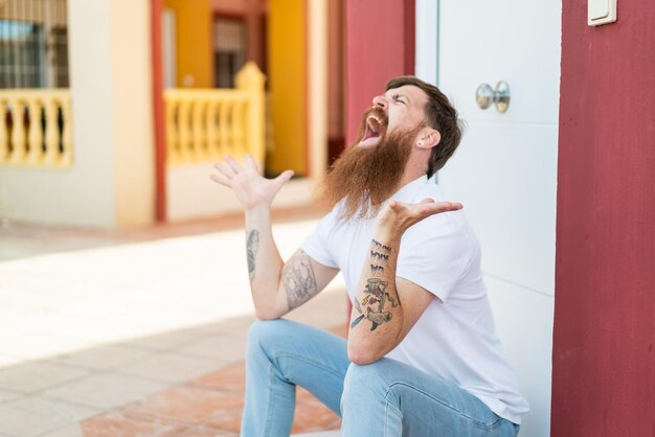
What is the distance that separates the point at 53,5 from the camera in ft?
39.1

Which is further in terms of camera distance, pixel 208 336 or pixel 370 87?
pixel 208 336

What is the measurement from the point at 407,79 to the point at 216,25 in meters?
10.9

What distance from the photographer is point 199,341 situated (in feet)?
14.8

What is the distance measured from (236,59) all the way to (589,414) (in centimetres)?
1181

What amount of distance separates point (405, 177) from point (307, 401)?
1444mm

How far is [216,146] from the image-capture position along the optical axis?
10297mm

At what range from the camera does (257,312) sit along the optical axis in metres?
2.57

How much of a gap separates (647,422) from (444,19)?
5.23ft

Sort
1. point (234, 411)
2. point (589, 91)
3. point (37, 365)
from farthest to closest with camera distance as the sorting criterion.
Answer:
point (37, 365) > point (234, 411) > point (589, 91)

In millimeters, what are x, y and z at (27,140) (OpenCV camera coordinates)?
(-3211, -835, 10164)

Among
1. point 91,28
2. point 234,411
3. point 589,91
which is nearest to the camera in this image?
point 589,91

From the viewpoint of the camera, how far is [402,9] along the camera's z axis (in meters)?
3.16

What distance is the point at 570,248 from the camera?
212 centimetres

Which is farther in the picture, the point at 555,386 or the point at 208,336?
the point at 208,336

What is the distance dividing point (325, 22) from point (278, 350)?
10.3 m

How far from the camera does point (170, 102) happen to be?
31.4 feet

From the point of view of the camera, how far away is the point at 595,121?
1989 millimetres

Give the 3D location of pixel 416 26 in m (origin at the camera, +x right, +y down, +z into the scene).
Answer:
(0.30, -0.64, 3.17)

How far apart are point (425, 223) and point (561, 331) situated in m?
0.40

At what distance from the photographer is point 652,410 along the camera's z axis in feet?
6.11

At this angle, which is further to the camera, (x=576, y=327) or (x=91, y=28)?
(x=91, y=28)

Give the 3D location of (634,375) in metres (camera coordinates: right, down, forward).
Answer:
(0.62, 0.32, 1.92)
